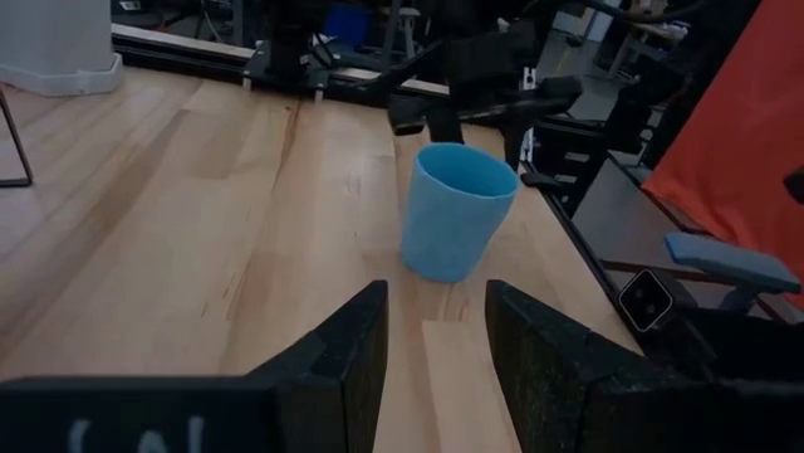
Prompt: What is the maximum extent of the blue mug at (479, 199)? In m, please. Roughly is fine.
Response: 0.12 m.

